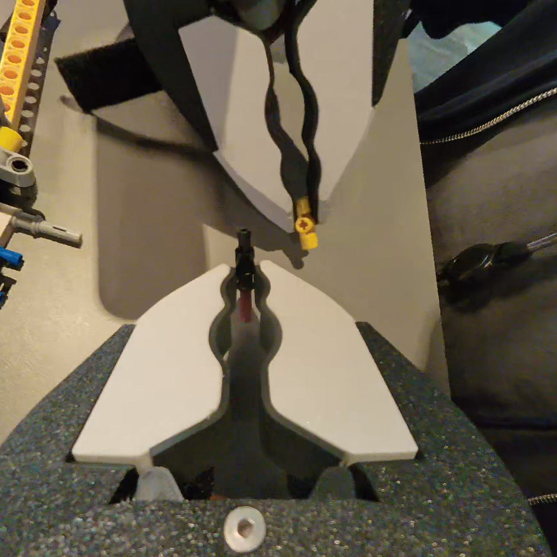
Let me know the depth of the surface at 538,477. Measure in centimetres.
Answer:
18.0 cm
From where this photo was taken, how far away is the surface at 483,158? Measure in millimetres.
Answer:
247 mm
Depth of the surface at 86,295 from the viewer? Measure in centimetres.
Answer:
13.3 cm
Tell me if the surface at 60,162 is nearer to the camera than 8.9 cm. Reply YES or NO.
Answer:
NO
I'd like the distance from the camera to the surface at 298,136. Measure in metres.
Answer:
0.221 m
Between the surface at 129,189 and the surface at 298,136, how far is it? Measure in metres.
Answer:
0.113 m
